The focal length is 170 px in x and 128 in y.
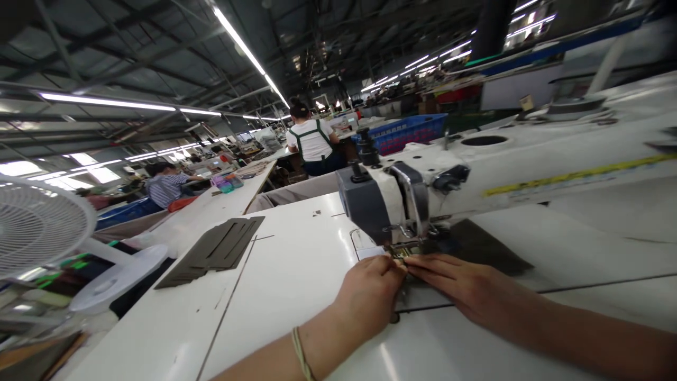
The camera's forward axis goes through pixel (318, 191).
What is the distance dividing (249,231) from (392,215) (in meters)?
0.457

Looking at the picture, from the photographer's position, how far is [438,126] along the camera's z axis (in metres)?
1.333

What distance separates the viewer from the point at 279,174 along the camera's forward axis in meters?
1.861

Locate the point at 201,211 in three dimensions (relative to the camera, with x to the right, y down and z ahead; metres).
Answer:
(-0.741, 0.172, 1.049)

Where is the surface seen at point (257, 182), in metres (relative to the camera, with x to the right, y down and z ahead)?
(-0.446, -0.078, 1.226)

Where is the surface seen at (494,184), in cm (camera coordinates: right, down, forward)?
(14.7, -0.7, 13.7)

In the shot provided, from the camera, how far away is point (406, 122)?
5.303 ft

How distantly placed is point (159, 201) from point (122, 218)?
22.48 inches

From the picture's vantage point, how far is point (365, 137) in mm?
1534

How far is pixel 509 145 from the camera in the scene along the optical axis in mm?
134

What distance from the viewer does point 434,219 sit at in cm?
17.2

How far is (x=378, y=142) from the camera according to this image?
125.6cm

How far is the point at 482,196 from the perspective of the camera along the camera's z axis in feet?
0.471

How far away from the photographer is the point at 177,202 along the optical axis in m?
1.241
